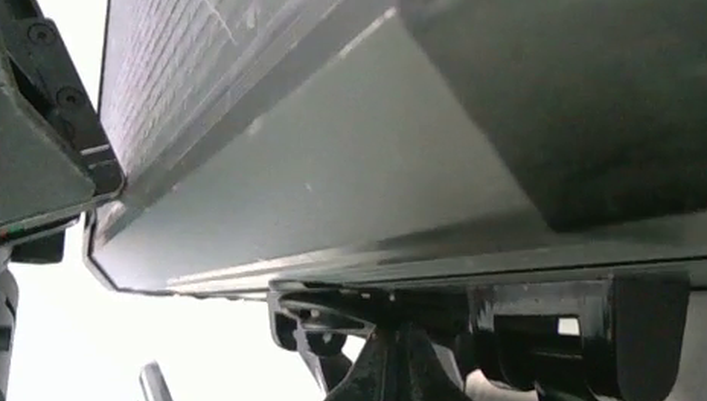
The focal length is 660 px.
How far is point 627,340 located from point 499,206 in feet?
0.15

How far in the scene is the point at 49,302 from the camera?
2.263 ft

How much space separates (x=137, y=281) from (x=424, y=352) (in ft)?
0.41

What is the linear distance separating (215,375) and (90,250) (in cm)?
25.8

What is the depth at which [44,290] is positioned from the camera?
686 mm

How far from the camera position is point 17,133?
122 mm

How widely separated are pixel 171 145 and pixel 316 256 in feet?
0.11

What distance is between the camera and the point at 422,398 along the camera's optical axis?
0.09 m

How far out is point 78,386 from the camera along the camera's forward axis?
2.351ft

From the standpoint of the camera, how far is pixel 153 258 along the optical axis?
6.49 inches

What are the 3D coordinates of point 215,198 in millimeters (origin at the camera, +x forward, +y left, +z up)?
(98, 20, 0)

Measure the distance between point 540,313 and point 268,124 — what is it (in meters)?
0.06

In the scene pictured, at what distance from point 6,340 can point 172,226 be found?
194mm

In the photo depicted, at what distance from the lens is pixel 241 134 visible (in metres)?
0.07

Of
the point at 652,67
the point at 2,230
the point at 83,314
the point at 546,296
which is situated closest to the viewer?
the point at 652,67

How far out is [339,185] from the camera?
6.9 cm

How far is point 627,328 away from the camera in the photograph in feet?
0.29

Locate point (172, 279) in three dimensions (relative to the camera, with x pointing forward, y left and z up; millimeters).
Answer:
(179, 48, -21)

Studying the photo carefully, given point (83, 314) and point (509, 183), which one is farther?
point (83, 314)

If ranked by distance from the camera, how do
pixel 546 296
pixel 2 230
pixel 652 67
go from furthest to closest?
pixel 2 230 → pixel 546 296 → pixel 652 67

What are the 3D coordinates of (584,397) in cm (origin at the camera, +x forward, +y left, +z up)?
(10.1, -3.7, -3.2)

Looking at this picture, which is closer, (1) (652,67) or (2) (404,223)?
(1) (652,67)

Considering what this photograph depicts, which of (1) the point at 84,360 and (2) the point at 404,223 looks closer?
(2) the point at 404,223
